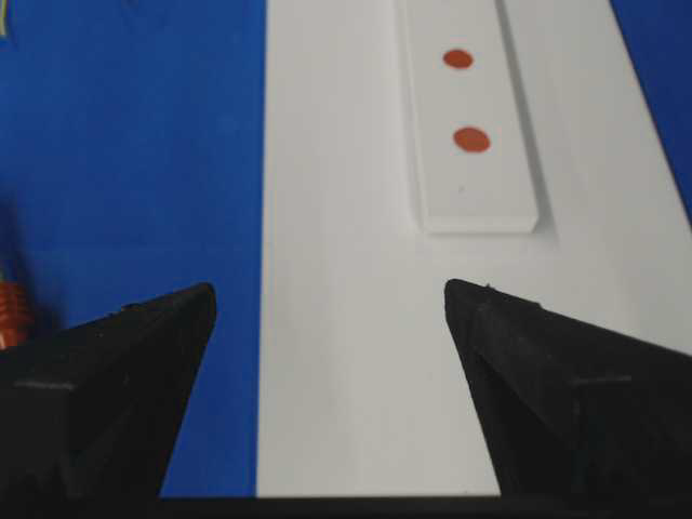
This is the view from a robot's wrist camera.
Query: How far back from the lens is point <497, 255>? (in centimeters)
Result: about 35.0cm
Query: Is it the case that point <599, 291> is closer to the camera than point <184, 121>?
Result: yes
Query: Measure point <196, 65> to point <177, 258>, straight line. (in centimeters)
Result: about 13.8cm
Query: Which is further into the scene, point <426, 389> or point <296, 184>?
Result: point <296, 184>
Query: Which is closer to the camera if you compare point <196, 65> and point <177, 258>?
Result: point <177, 258>
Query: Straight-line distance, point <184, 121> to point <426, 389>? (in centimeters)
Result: about 20.7cm
